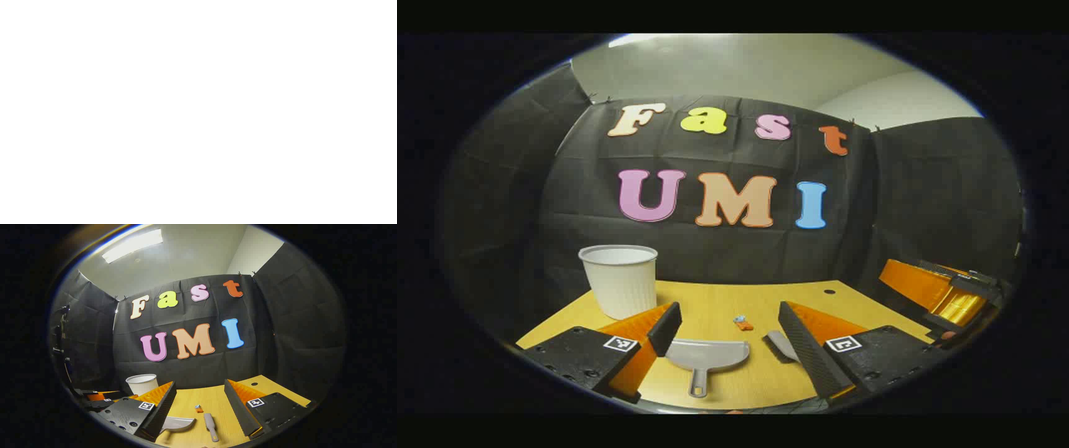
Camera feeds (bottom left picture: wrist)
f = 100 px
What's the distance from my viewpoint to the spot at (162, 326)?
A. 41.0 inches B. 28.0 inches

A. 41.0 inches

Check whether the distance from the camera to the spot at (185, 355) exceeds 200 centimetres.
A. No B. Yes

A. No

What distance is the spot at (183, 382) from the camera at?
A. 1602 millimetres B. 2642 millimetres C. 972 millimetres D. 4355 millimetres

C. 972 millimetres

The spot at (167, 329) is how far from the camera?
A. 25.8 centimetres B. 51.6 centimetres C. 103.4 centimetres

C. 103.4 centimetres

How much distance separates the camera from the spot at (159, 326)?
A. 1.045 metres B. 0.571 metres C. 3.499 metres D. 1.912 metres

A. 1.045 metres

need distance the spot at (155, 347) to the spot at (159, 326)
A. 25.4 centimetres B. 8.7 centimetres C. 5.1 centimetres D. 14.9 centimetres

A. 25.4 centimetres

